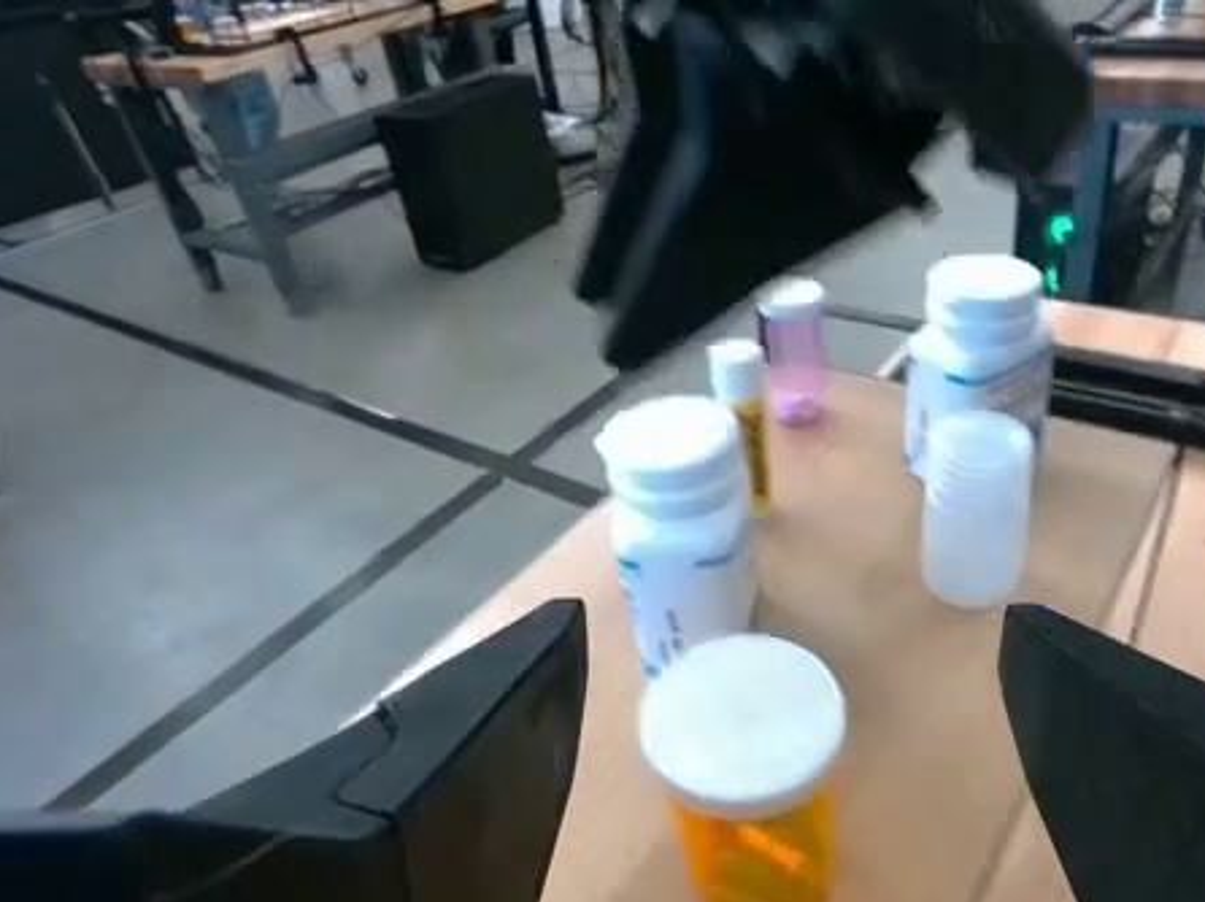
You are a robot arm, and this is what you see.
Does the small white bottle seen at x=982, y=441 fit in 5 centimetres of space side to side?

Yep.

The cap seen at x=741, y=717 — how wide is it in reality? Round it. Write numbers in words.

Four centimetres.

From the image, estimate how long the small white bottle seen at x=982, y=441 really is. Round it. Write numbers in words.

Seven centimetres.

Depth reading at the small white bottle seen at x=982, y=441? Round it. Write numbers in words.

Twenty-seven centimetres.

